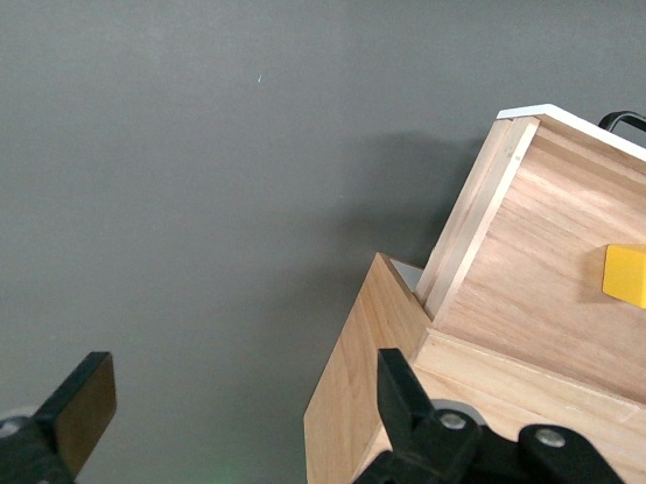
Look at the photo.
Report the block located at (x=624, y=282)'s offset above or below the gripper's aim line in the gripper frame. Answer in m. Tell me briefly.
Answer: Move 0.029 meters down.
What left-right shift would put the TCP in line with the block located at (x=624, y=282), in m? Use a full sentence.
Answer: The side offset from the fingertips to the block located at (x=624, y=282) works out to 0.335 meters to the right.
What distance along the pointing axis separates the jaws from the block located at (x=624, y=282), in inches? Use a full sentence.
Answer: Along the gripper's pointing direction, the block located at (x=624, y=282) lies ahead of the fingertips by 9.9 inches.
